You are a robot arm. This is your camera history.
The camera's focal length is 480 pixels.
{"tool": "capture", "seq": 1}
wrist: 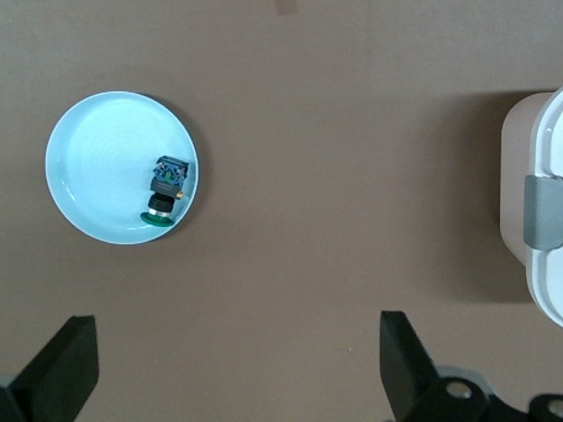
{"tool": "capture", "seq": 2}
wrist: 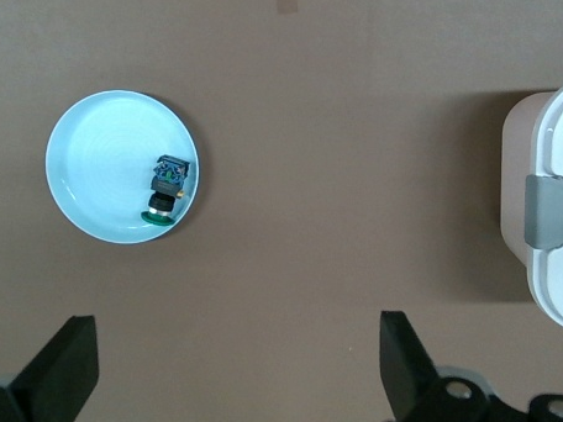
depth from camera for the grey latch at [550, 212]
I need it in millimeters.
410 millimetres
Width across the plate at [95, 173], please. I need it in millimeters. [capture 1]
187 millimetres
